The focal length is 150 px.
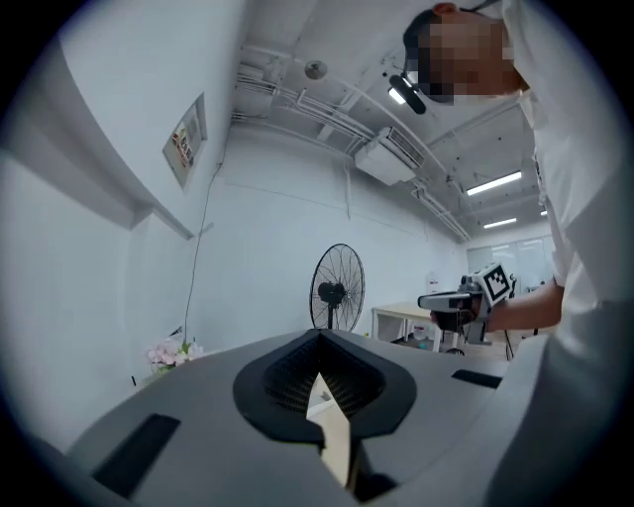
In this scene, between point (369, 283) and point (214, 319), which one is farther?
point (369, 283)

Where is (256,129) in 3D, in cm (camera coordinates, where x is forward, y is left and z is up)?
(160.5, 83.2, 171.0)

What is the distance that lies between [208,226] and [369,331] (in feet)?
8.089

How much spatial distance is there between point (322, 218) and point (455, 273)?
4943mm

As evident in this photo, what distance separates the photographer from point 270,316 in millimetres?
1453

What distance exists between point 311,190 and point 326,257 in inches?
45.20

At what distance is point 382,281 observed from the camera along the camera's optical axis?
224.3cm

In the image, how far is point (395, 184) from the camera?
2796 millimetres

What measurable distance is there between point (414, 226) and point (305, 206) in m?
2.510

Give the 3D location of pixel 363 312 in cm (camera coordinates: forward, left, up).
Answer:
(200.3, -65.0, -82.6)

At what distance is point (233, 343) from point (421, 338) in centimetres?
321.6

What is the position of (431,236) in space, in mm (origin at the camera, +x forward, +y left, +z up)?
(3232, -2872, 462)

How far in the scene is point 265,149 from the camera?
1655 mm

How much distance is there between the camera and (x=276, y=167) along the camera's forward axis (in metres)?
1.701

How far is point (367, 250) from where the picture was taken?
7.125ft

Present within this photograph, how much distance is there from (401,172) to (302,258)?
2.117 metres

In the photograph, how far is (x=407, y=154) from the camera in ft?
5.795

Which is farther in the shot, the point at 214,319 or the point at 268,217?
the point at 268,217

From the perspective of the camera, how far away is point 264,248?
152.7 centimetres

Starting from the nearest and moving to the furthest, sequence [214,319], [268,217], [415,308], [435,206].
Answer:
[214,319] → [268,217] → [415,308] → [435,206]

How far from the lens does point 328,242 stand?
6.195 feet

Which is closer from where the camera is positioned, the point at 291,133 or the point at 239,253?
the point at 239,253

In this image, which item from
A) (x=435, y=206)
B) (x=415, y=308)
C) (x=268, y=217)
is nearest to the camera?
(x=268, y=217)
